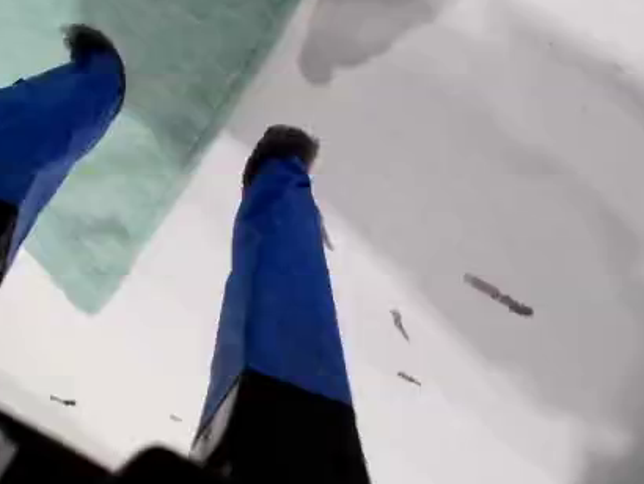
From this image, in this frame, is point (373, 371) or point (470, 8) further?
point (373, 371)

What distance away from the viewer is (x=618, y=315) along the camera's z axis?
0.598 ft

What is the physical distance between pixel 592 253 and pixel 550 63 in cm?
4.6

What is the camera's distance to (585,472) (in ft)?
0.700

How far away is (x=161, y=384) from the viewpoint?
10.61 inches

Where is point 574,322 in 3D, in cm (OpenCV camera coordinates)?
(5.8, 1.9, 18.7)

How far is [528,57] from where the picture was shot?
150 mm

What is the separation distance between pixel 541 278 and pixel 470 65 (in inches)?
2.15

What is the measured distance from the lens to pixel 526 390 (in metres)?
0.204

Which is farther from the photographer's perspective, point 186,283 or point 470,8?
point 186,283

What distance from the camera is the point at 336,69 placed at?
6.48 inches

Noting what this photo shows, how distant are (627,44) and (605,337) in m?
0.073

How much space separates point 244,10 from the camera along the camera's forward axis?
160 mm

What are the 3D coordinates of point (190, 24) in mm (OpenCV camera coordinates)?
(-29, -48, 166)

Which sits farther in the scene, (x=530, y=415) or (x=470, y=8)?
(x=530, y=415)

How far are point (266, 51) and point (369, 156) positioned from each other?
3.3 cm

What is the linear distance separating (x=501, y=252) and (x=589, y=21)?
0.185 ft

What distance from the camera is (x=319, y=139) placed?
177mm

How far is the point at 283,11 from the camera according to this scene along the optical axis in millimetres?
158

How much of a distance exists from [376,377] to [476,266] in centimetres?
5.2

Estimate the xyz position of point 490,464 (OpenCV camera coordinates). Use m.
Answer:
(0.047, 0.062, 0.224)
